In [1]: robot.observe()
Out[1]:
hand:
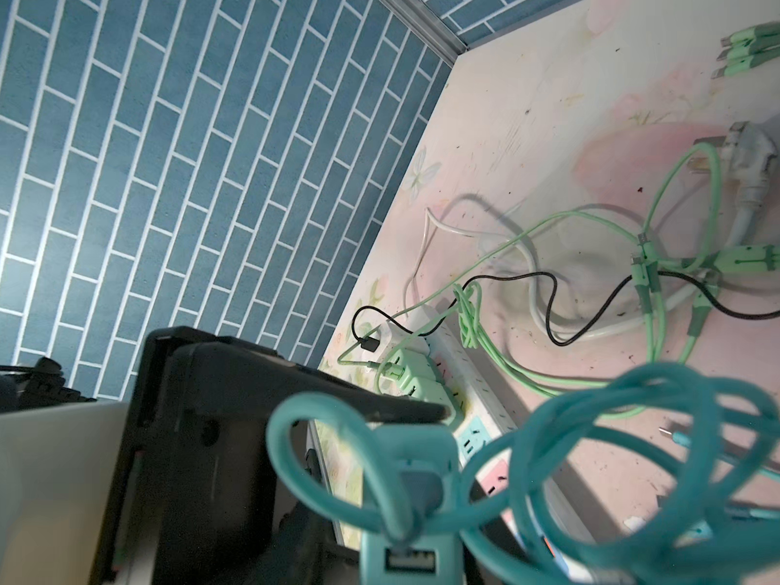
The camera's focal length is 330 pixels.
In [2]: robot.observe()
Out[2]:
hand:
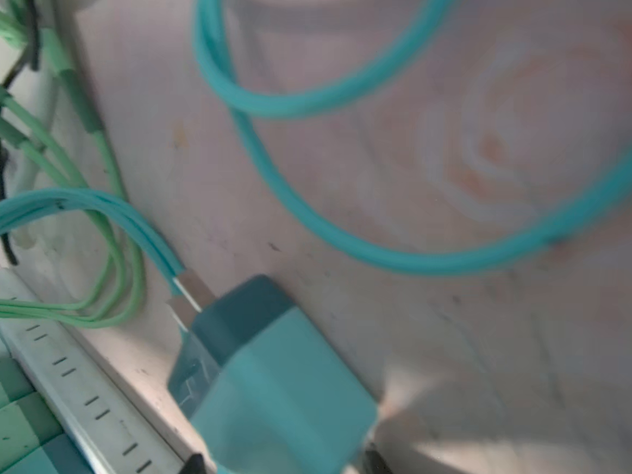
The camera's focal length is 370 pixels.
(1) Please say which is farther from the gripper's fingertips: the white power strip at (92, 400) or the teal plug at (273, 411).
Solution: the white power strip
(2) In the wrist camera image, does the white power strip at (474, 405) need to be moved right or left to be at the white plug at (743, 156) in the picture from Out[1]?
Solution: right
